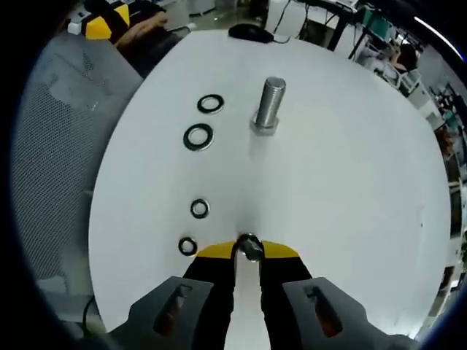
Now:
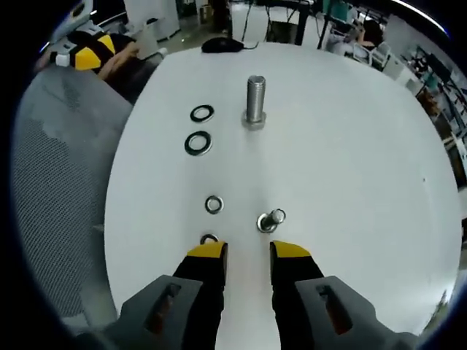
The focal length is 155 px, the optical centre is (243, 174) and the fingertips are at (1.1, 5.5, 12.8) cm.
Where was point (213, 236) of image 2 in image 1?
[192, 240]
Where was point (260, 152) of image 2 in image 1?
[262, 161]
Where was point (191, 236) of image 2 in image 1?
[170, 238]
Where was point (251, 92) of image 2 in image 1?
[267, 95]
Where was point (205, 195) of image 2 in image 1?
[192, 197]
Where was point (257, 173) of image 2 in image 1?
[253, 184]
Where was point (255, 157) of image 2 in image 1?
[255, 165]
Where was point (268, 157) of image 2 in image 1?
[270, 168]
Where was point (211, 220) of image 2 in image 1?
[194, 224]
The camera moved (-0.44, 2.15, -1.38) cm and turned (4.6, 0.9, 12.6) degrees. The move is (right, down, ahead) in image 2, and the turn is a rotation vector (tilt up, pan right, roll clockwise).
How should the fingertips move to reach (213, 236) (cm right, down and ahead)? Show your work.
In image 1: (192, 240)
Lens distortion: too large to triangulate
Estimated depth ≈ 14.0 cm
Right of the camera ≈ -2.9 cm
Down from the camera ≈ 6.0 cm
Offset = (right, down, depth) - fingertips = (-2.9, 6.0, 14.0) - (1.1, 5.5, 12.8) = (-4.0, 0.5, 1.2) cm
Between the fingers? maybe
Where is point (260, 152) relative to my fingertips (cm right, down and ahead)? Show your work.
In image 1: (262, 161)
Lens distortion: small
Corrected for the turn = (262, 161) rotated by (-4.6, -0.9, -12.6) degrees = (258, 170)
Parallax in y = 170 - 152 = 18 px
Pixels from centre = 170 - 174 = -4 px
Depth = (focal length * move down - pixels from centre * move ahead) / parallax = (155 * 2.15 - (-4) * (-1.38)) / 18 = (333.25 - 5.52) / 18 = 327.73 / 18 = 18.2 cm
Right of the camera = (x - centre x) * depth / focal length = (260 - 243) * 18.2 / 155 = 2.0 cm
Down from the camera = (y - centre y) * depth / focal length = (152 - 174) * 18.2 / 155 = -2.6 cm
Offset = (right, down, depth) - fingertips = (2.0, -2.6, 18.2) - (1.1, 5.5, 12.8) = (0.9, -8.1, 5.4) cm
Between the fingers? no
